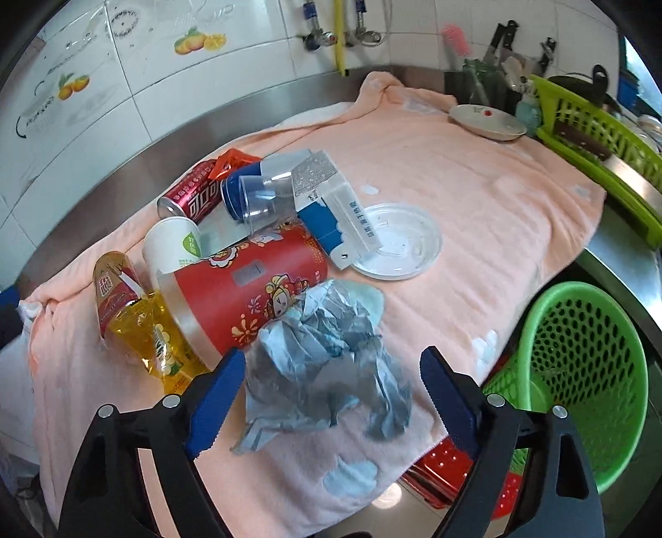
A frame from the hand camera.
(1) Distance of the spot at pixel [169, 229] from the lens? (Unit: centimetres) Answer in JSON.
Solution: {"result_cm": 21.5}
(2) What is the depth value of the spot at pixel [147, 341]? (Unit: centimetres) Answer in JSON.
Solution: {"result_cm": 15.7}
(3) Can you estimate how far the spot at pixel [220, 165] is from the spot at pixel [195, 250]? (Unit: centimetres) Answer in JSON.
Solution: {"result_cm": 13.8}
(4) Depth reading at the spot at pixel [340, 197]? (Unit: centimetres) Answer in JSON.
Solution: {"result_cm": 16.1}
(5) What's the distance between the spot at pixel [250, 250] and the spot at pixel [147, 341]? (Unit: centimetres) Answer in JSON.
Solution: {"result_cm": 11.1}
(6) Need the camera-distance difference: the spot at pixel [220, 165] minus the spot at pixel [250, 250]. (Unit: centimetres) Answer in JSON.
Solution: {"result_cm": 11.7}
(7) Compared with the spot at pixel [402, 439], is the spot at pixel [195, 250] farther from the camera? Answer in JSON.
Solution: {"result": true}
